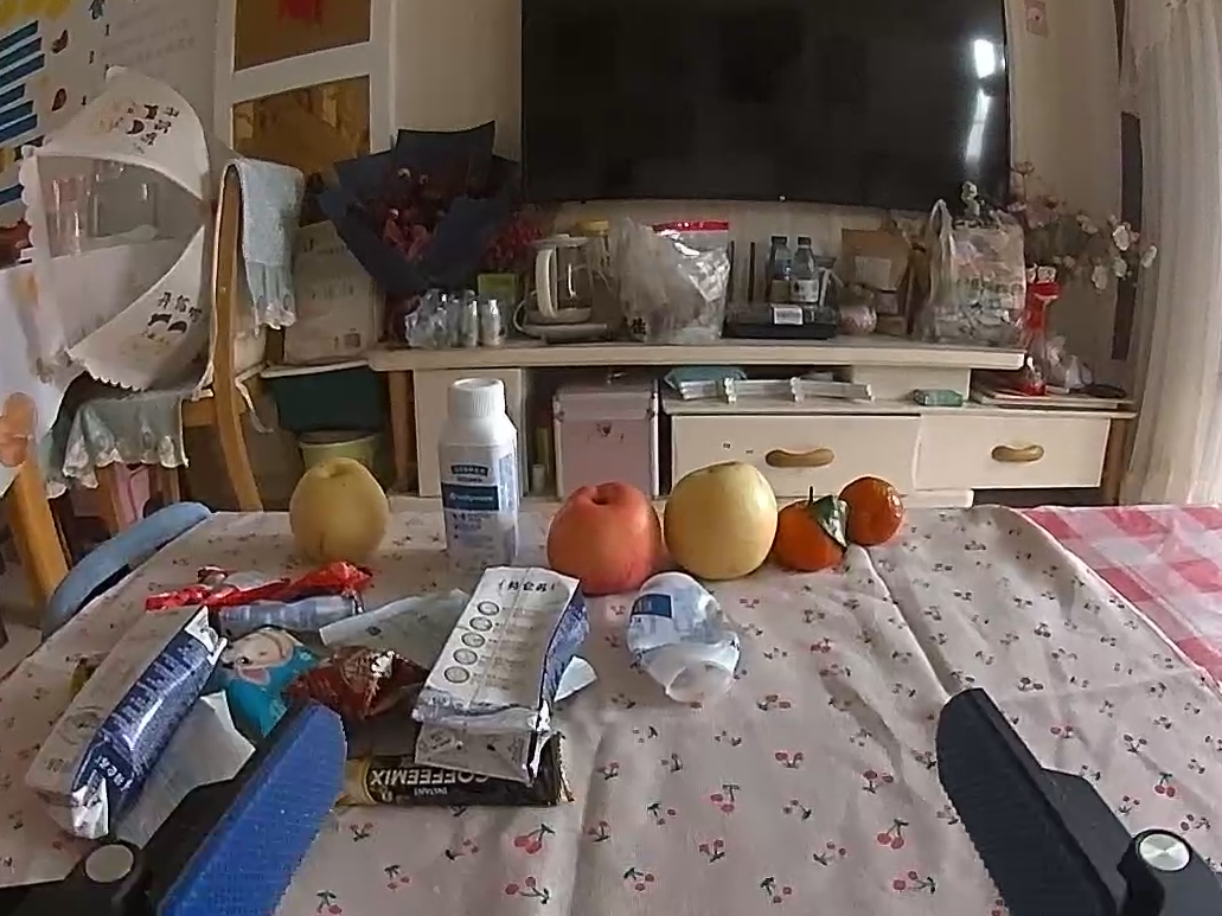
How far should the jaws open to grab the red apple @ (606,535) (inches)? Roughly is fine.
~3in
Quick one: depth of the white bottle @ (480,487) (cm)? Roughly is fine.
~49cm
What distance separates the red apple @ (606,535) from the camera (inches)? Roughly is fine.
~18in
